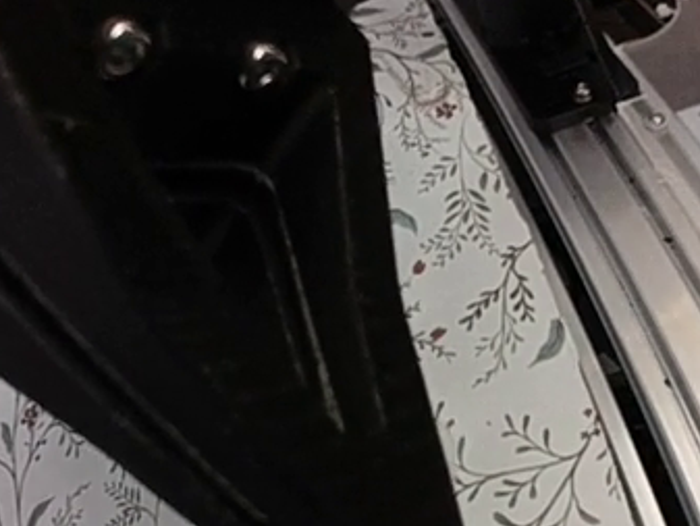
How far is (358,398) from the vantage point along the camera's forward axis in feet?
0.25

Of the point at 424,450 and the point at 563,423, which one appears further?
the point at 563,423

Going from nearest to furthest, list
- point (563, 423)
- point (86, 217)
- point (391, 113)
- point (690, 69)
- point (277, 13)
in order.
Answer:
1. point (86, 217)
2. point (277, 13)
3. point (563, 423)
4. point (690, 69)
5. point (391, 113)

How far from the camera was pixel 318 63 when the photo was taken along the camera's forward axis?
0.300 feet

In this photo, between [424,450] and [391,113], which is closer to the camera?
[424,450]

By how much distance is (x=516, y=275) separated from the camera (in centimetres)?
34.3

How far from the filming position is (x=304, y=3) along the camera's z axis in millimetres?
95

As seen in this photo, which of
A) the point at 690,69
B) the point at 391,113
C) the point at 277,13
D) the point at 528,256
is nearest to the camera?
the point at 277,13

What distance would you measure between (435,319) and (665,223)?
0.13m

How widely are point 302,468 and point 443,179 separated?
35.1cm

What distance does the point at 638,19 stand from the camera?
0.43m

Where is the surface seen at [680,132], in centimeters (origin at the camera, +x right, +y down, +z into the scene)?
(18.0, -7.6, 35.8)

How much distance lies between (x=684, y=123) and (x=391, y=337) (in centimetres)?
34.6

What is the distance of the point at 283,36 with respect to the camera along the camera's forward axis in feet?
0.29

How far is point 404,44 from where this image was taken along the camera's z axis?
505mm

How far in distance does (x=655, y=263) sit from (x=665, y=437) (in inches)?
3.54

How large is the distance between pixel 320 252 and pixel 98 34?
37 mm

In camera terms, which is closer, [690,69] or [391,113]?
[690,69]

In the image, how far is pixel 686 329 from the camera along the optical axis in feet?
0.95

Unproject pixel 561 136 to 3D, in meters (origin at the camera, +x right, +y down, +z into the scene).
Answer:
(0.120, -0.074, 0.389)

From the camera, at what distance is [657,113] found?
36.9cm

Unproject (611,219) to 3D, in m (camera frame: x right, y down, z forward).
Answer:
(0.132, -0.024, 0.342)

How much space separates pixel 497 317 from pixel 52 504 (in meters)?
0.27
